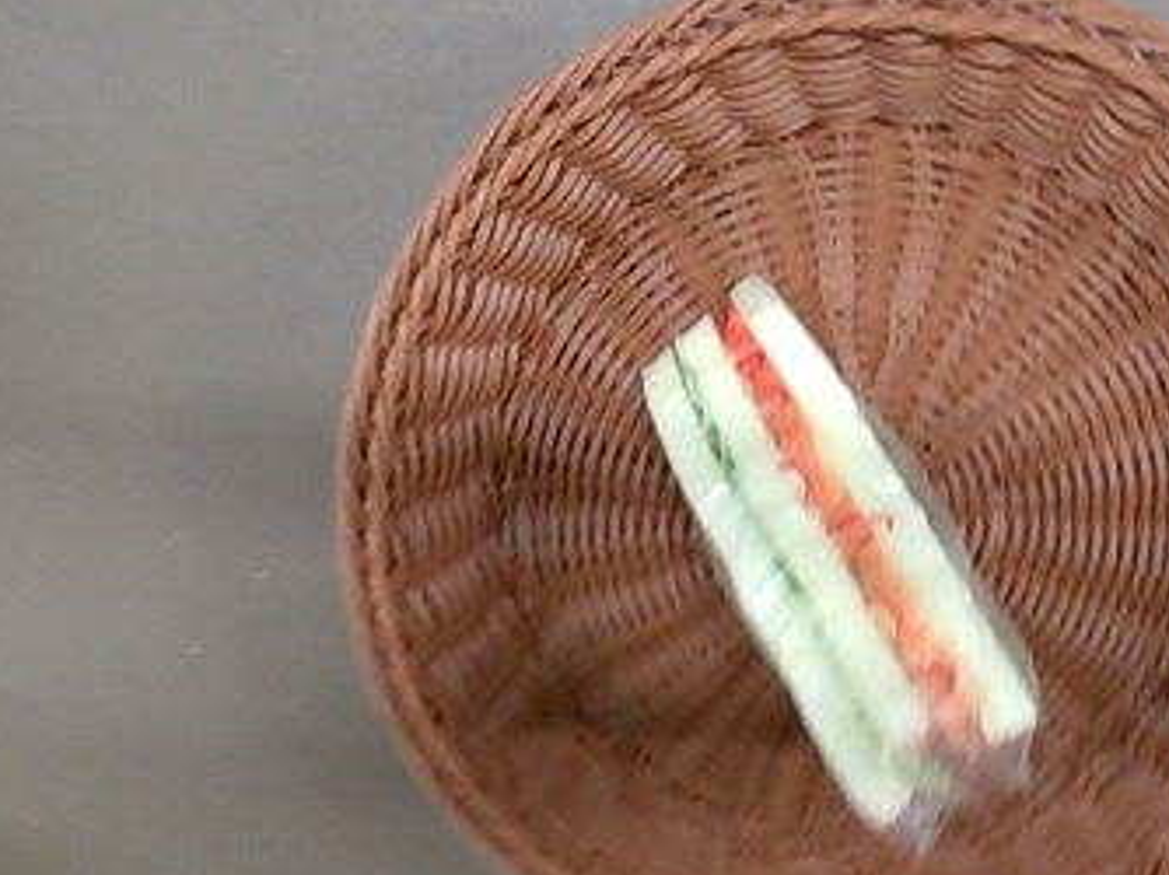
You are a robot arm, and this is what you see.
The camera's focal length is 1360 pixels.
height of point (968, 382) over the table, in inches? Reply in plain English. It's 0.7 inches up.
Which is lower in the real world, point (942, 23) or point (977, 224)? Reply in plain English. It's point (977, 224).
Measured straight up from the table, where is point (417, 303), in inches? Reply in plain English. It's 2.3 inches up.
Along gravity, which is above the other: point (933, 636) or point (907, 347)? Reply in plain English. Point (933, 636) is higher.
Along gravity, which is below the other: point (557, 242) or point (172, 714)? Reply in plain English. Point (172, 714) is lower.
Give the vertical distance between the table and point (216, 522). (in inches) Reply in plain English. Its height is 0.0 inches.
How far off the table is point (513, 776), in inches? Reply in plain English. It's 1.6 inches up.
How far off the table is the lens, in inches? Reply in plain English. It's 16.3 inches up.
